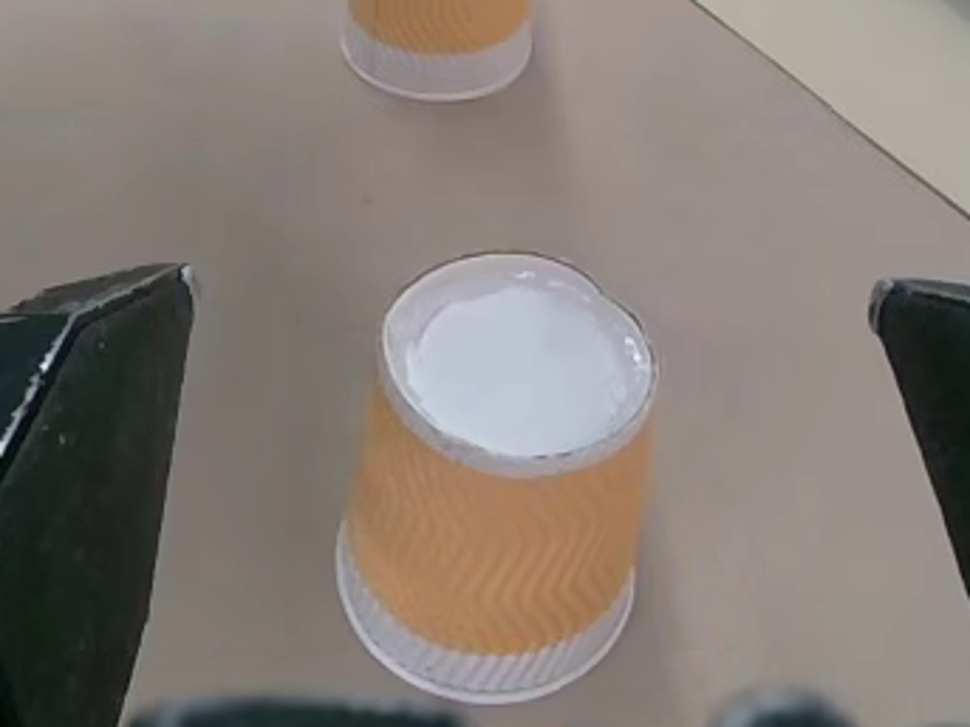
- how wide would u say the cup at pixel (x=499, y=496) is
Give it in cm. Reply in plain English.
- The width across the cup at pixel (x=499, y=496) works out to 5.8 centimetres.
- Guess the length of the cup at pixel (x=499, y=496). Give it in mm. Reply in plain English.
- The estimate for the length of the cup at pixel (x=499, y=496) is 100 millimetres.
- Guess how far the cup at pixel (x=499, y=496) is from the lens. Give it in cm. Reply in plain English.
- Relative to the camera, the cup at pixel (x=499, y=496) sits at a depth of 20.6 centimetres.
